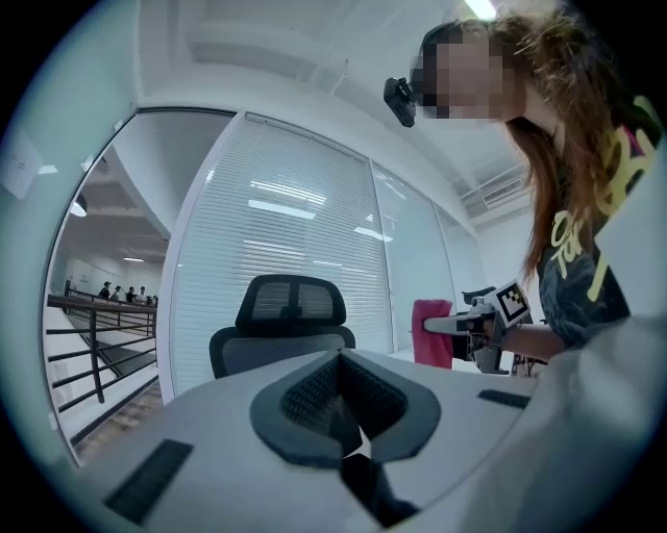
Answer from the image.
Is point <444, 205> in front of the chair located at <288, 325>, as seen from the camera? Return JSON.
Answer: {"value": false}
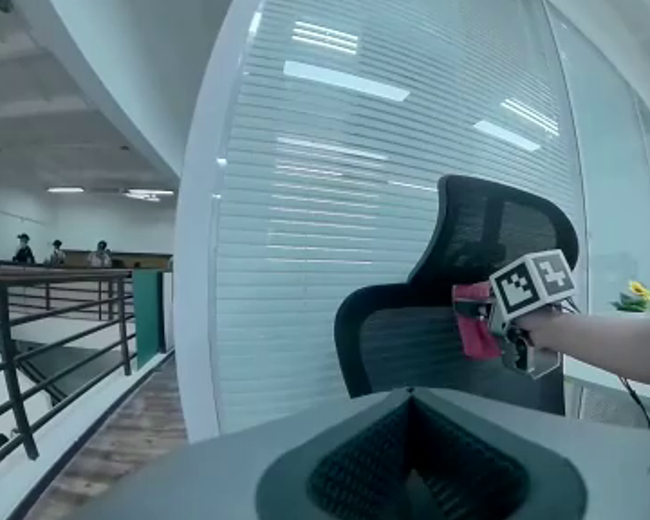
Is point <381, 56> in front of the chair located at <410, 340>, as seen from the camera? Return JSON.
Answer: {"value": false}
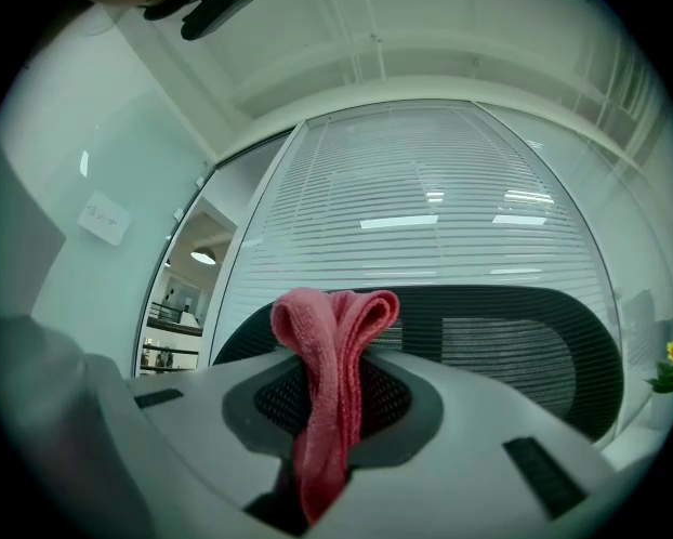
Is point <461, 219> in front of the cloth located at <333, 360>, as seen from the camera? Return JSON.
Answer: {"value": false}
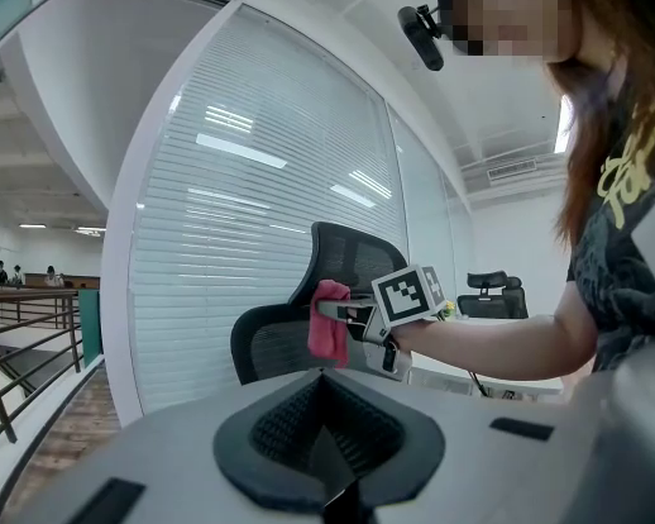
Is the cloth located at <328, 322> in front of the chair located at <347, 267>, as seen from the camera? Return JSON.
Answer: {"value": true}
